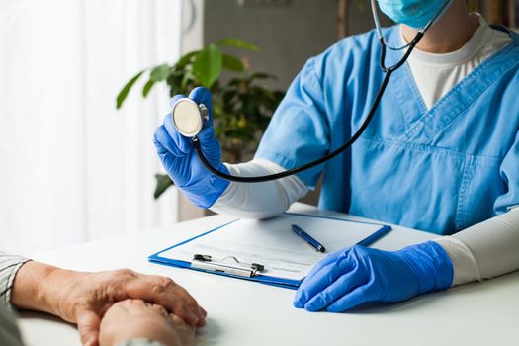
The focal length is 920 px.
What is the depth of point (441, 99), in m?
1.50
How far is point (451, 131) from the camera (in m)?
1.49
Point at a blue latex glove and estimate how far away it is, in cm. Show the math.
Location: (373, 277)
Endpoints: (298, 291), (450, 263)
Size in pixels = √((450 - 298)² + (291 - 263)²) = 155 px
Actual size ≈ 19.4 cm
Depth = focal length · actual size / size in pixels = 920 · 19.4 / 155 = 115.1 cm
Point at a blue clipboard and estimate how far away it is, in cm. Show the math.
Location: (261, 278)
Endpoints: (148, 260), (389, 230)
Size in pixels = √((389 - 148)² + (260 - 230)²) = 243 px
Actual size ≈ 31.5 cm
Depth = focal length · actual size / size in pixels = 920 · 31.5 / 243 = 119.3 cm
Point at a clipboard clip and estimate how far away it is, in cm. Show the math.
Location: (226, 265)
Endpoints: (191, 261), (263, 270)
Size in pixels = √((263 - 191)² + (270 - 261)²) = 73 px
Actual size ≈ 9.7 cm
Depth = focal length · actual size / size in pixels = 920 · 9.7 / 73 = 122.2 cm
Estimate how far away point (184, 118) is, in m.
1.23
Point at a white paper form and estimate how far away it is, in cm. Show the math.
Location: (275, 243)
Endpoints: (160, 253), (380, 227)
Size in pixels = √((380 - 160)² + (253 - 227)²) = 222 px
Actual size ≈ 32.1 cm
Depth = focal length · actual size / size in pixels = 920 · 32.1 / 222 = 133.0 cm
